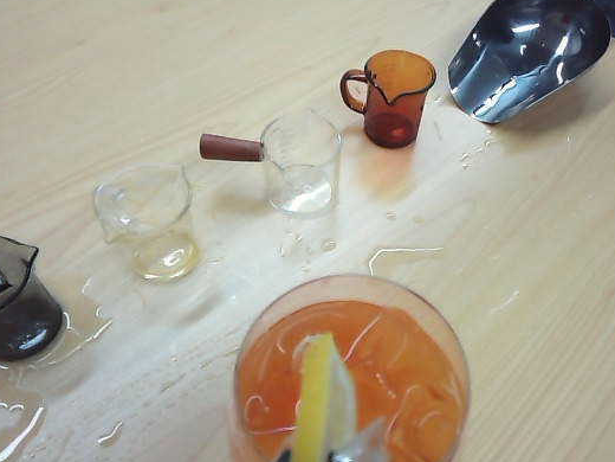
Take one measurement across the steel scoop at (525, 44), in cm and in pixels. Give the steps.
True size ≈ 16.9 cm
Endpoints: (451, 91), (593, 3)
Size in the image = √((593 - 451)² + (91 - 3)²) = 167 px
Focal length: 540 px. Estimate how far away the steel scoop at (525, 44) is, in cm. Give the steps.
Depth = focal length · true size / size in the image = 540 · 16.9 / 167 = 54.6 cm
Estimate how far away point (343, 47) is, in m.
0.557
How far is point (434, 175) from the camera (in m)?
0.463
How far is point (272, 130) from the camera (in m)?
0.474
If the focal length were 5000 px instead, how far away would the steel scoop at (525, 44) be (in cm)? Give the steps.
Depth = focal length · true size / size in the image = 5000 · 16.9 / 167 = 506.0 cm
